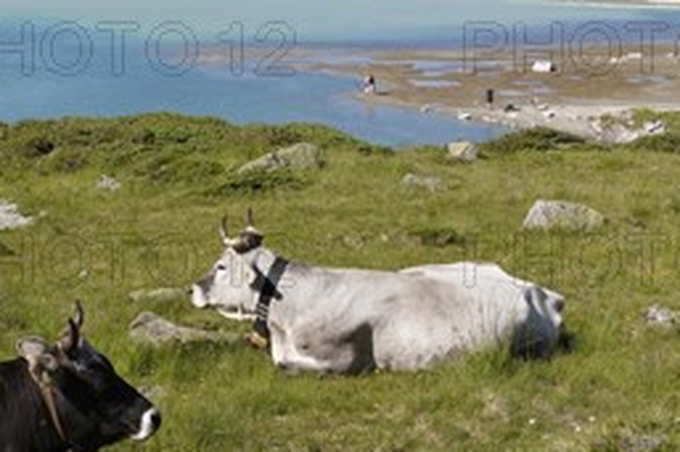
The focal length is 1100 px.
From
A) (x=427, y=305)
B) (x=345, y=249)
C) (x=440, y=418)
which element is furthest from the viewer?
(x=345, y=249)

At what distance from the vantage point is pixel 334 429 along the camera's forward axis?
1284 cm

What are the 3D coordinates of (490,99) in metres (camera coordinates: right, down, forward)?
(10.53, -9.04, 79.05)

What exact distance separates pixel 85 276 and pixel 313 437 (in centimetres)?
1036

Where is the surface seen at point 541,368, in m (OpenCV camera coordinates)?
(2.57, 1.83, 15.00)

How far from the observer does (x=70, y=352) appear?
32.0 feet

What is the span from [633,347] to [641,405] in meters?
2.37

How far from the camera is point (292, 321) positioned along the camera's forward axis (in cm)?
1519

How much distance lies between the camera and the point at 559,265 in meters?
21.5

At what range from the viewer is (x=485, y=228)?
25.9 metres

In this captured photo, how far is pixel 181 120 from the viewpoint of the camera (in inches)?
2037

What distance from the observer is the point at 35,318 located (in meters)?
17.2

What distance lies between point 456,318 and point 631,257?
25.9ft

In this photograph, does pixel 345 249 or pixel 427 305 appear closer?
pixel 427 305

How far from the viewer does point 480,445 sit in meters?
12.5

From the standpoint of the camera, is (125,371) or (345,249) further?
(345,249)

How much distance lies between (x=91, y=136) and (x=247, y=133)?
23.4 feet

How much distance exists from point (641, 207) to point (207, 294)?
14.5 metres

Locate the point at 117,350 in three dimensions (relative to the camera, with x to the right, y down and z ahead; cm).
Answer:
(-307, 172, 1508)

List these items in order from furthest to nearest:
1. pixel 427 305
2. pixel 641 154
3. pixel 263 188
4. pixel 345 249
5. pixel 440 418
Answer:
pixel 641 154 > pixel 263 188 > pixel 345 249 > pixel 427 305 > pixel 440 418

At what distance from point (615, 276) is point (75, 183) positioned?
23.7 meters

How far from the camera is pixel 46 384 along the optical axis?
9.69m

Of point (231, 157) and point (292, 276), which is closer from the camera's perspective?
point (292, 276)
